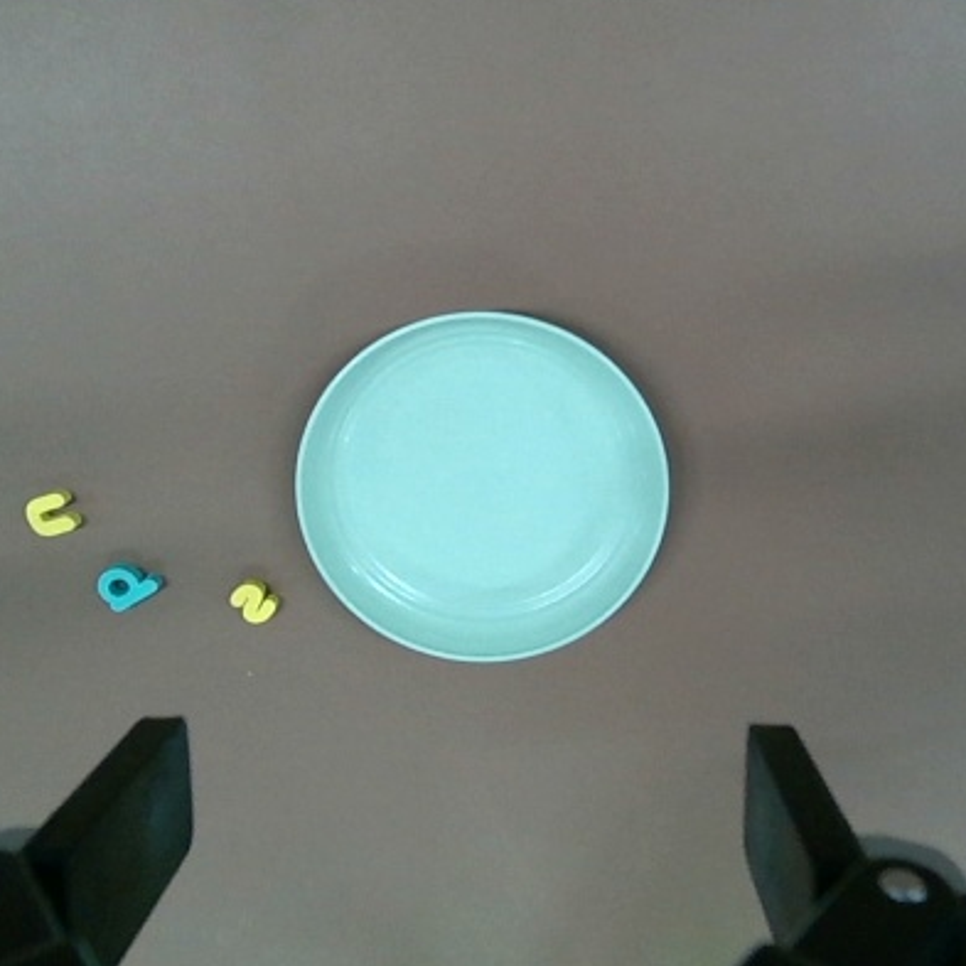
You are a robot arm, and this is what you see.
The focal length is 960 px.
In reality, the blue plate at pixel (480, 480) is 19.8 cm wide.
